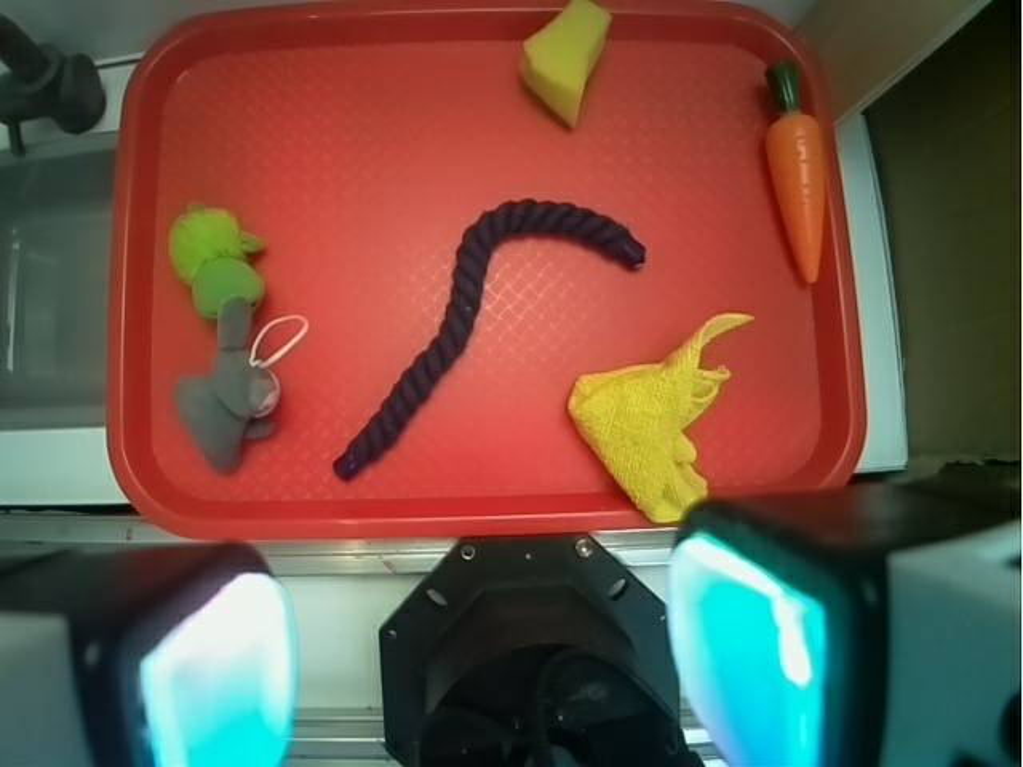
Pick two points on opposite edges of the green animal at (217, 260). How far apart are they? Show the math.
True size ≈ 4.0 cm
Edges: (172, 262), (248, 259)
Size in the image = √((248 - 172)² + (262 - 259)²) = 76 px
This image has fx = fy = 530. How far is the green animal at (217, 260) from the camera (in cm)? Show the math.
Depth = focal length · true size / size in the image = 530 · 4.0 / 76 = 27.9 cm
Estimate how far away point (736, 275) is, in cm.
29.2
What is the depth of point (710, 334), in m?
0.28
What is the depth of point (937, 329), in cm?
27.5
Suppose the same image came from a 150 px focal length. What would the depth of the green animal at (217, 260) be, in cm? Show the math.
Depth = focal length · true size / size in the image = 150 · 4.0 / 76 = 7.9 cm
